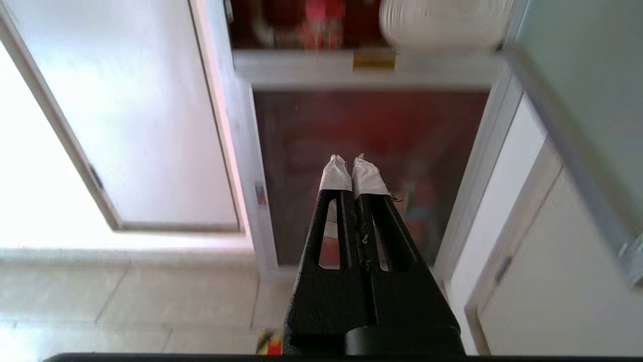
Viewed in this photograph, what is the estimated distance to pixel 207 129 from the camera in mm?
1064

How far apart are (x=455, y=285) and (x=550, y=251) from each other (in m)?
0.494

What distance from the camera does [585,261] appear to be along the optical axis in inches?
22.95

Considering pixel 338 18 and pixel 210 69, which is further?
pixel 210 69

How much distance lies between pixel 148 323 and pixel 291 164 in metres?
0.878

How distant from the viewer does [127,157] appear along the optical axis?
1.139m

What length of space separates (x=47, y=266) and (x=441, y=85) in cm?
174.0

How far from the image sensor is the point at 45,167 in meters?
1.143

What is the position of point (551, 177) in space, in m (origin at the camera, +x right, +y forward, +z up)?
(0.471, 0.664, 0.010)

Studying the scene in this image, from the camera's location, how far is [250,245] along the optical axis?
53.59 inches

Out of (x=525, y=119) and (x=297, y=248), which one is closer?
(x=525, y=119)

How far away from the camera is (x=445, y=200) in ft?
3.098

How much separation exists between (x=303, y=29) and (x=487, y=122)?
48.8 cm

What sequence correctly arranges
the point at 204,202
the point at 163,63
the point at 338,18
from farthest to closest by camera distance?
the point at 204,202 → the point at 163,63 → the point at 338,18

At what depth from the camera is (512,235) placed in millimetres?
791

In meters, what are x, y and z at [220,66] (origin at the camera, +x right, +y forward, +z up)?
(-0.232, 0.725, 0.261)

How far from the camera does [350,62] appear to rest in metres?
0.707
